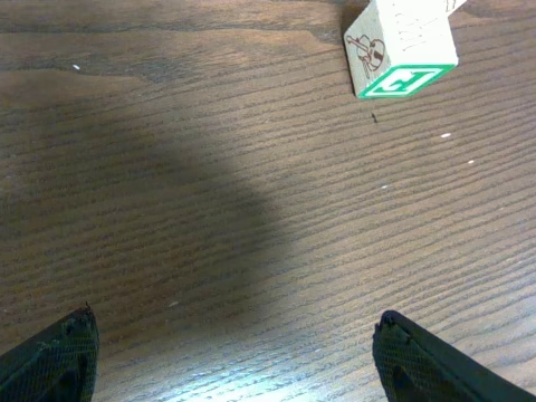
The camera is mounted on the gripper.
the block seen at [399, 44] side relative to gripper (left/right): Right
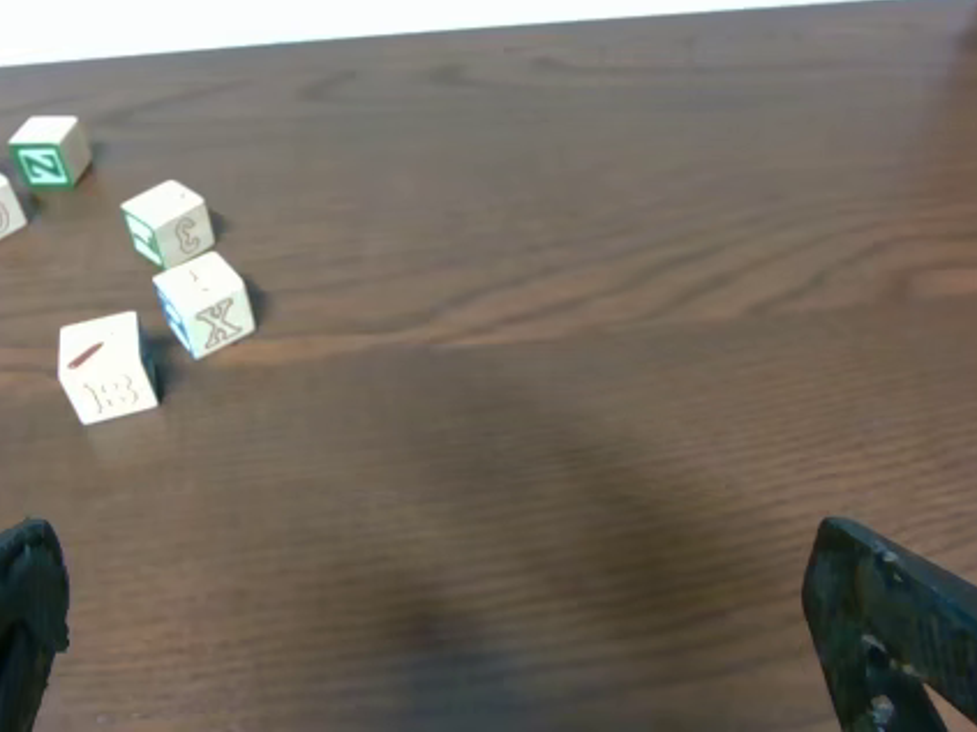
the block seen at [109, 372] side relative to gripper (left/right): Left
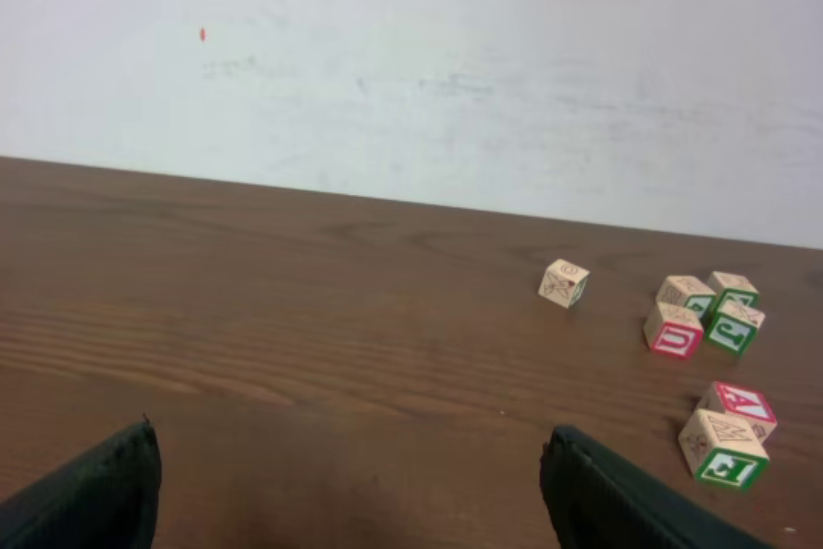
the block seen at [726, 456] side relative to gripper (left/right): Right
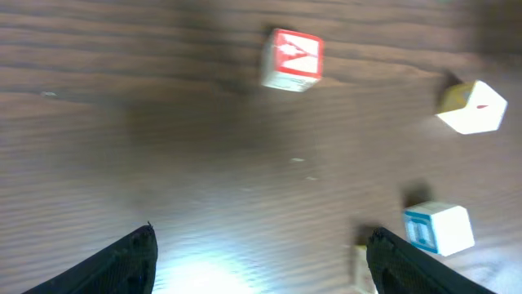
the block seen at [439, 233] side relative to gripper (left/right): Right
